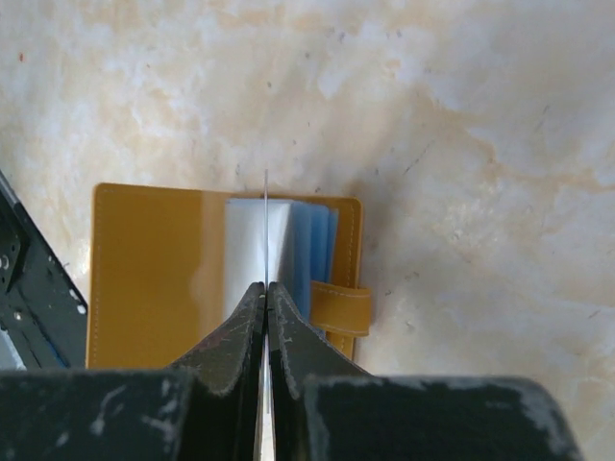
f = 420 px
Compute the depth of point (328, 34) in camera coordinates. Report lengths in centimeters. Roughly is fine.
About 20 centimeters.
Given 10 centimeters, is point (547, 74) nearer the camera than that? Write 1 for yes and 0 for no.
0
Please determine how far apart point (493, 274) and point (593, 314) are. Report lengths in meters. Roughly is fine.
About 0.03 meters.
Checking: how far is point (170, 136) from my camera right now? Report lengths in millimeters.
About 265 millimeters.
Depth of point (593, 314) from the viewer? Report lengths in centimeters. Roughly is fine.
About 15 centimeters.
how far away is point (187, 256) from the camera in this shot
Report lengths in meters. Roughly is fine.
About 0.22 meters.
